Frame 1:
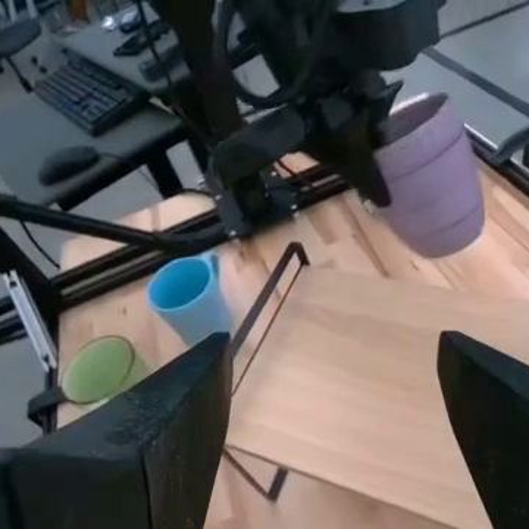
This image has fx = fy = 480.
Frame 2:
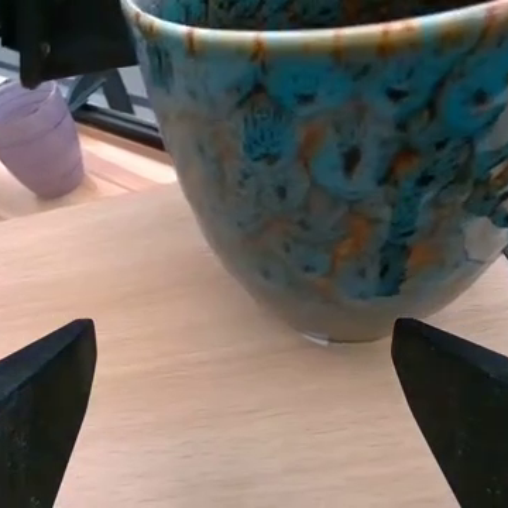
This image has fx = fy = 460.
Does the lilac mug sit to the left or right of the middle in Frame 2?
left
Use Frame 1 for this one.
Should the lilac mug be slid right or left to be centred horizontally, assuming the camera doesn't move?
left
